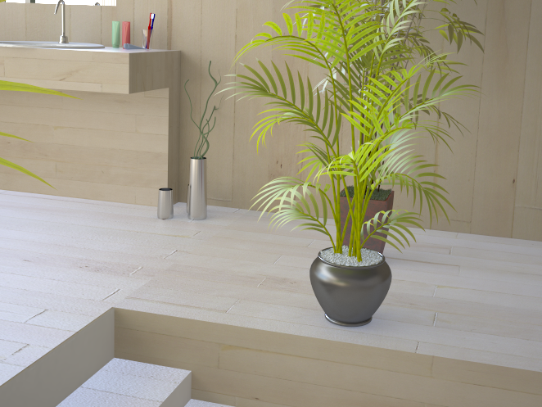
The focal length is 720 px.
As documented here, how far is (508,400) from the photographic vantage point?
207cm

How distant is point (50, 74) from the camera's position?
322 cm

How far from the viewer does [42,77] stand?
10.6 ft

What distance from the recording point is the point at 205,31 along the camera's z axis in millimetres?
3515

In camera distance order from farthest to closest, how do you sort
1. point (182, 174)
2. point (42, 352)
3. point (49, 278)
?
1. point (182, 174)
2. point (49, 278)
3. point (42, 352)

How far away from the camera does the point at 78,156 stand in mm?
3723

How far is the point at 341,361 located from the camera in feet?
7.20

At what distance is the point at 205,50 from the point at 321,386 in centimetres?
190

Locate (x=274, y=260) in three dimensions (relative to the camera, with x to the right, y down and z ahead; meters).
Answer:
(0.02, 0.22, 2.90)

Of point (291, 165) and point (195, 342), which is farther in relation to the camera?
point (291, 165)

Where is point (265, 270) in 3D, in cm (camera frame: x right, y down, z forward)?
(-2, 25, 277)

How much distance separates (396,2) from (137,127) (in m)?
1.81

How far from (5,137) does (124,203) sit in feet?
2.46

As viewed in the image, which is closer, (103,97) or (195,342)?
(195,342)

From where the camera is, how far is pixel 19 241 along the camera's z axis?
3032 mm

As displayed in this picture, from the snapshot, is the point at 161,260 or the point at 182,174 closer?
the point at 161,260

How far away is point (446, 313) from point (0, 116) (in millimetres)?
2565

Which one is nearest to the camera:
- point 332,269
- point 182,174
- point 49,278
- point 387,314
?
point 332,269

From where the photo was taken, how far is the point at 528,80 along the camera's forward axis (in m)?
3.12

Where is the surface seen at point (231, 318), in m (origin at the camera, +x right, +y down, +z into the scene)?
(-0.12, 0.36, 2.32)

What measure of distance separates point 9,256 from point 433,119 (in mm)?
1889

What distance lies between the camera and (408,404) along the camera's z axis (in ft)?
7.08

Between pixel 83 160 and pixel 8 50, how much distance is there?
696 mm
